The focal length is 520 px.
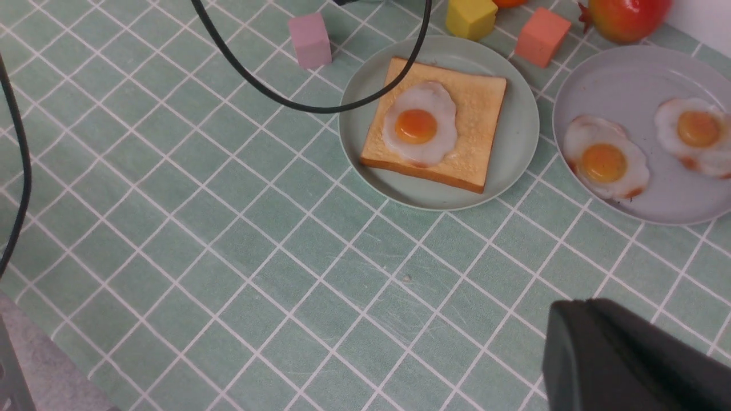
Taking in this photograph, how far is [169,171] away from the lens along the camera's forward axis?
493 millimetres

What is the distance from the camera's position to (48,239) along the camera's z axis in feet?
1.543

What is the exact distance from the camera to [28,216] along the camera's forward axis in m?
0.479

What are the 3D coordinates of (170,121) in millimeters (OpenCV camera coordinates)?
(-203, -93, 513)

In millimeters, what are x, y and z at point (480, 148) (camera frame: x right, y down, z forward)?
(93, -60, 463)

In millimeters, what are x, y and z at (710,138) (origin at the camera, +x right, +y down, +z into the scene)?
(312, -72, 487)

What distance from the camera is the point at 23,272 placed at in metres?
0.459

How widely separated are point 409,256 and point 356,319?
0.240 ft

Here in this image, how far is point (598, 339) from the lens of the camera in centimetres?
9.3

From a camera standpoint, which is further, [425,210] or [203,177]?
[203,177]

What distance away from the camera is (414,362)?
42.6cm

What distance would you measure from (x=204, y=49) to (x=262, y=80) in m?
0.076

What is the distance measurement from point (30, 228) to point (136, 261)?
10.7 cm

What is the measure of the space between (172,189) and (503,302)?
31.8cm

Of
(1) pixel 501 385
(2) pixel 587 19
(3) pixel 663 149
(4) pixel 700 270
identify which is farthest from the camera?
(2) pixel 587 19

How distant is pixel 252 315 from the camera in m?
0.442

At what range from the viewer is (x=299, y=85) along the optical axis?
52.6 cm

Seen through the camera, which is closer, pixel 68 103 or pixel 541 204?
pixel 541 204

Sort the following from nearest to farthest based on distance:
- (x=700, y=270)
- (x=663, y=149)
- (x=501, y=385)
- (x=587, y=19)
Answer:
(x=501, y=385) < (x=700, y=270) < (x=663, y=149) < (x=587, y=19)

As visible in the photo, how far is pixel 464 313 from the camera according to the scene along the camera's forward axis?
440 millimetres

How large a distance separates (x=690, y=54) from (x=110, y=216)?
591 millimetres

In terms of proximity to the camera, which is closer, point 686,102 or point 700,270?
point 700,270

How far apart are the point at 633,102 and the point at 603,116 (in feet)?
0.117
